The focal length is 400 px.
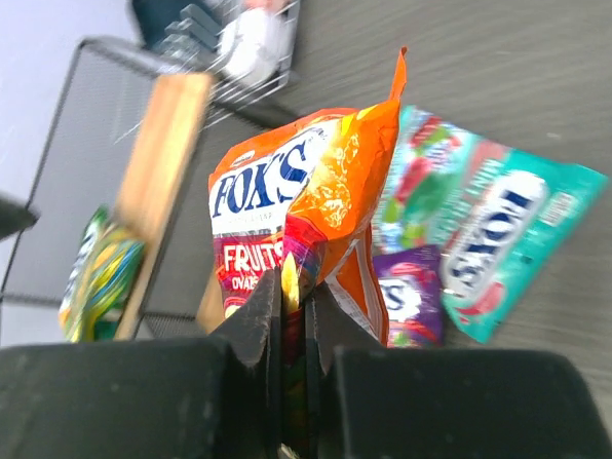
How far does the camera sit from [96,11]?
2.587ft

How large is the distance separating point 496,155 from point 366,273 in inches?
7.80

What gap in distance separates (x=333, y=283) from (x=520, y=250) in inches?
7.85

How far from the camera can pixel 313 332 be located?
0.086m

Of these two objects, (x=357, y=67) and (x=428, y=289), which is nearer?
(x=428, y=289)

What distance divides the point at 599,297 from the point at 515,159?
0.338 feet

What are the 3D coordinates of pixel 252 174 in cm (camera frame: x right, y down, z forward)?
(-2.1, -2.2, 16.0)

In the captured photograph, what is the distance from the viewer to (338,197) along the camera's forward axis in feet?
0.371

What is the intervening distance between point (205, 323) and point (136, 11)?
0.555 metres

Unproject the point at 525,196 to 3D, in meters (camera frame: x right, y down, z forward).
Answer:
(0.148, -0.022, 0.269)

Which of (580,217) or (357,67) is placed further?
(357,67)

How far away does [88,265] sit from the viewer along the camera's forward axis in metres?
0.365

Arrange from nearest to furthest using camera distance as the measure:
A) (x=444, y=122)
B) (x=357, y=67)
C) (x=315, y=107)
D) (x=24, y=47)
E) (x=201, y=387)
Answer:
(x=201, y=387)
(x=444, y=122)
(x=357, y=67)
(x=315, y=107)
(x=24, y=47)

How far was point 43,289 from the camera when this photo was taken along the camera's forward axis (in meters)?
0.448

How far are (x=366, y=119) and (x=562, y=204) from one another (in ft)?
0.692

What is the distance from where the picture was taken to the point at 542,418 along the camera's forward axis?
30mm

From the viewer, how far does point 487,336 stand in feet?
0.929

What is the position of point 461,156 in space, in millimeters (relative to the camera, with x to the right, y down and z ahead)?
(119, -56, 307)

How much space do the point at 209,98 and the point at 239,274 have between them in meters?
0.232

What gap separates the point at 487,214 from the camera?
281 mm

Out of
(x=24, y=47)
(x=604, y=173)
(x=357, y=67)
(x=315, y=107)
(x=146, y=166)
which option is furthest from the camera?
(x=24, y=47)

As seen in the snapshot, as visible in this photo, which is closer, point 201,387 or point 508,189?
point 201,387

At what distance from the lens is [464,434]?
0.029m
